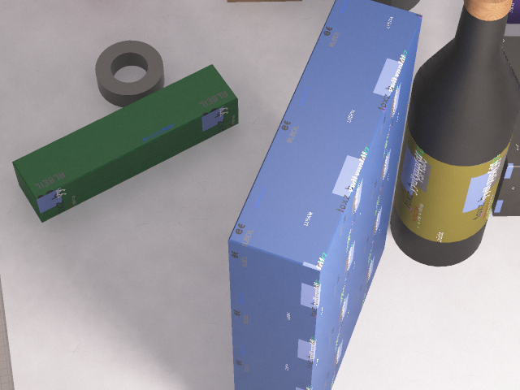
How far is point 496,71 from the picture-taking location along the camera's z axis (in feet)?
2.894

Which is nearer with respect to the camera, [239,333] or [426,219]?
[239,333]

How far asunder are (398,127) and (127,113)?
292mm

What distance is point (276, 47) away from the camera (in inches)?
46.46

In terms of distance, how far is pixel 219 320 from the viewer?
1.042 m

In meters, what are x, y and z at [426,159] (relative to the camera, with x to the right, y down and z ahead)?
(0.119, -0.025, 0.948)

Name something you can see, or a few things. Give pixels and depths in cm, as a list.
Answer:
- bottle (456, 140): 91.2 cm

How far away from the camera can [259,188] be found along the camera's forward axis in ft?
2.475

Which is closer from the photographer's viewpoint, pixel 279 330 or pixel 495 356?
pixel 279 330

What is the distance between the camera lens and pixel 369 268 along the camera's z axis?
3.287ft

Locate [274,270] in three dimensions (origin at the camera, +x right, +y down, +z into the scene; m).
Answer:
(0.008, 0.043, 0.748)

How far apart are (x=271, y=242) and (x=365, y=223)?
15.1 cm

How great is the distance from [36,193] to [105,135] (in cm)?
7.5

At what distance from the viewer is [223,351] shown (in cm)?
102.9

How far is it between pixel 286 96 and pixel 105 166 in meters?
0.178

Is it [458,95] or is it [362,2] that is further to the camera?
[458,95]

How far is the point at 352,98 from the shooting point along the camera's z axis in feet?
2.580

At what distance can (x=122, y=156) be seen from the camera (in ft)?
3.534
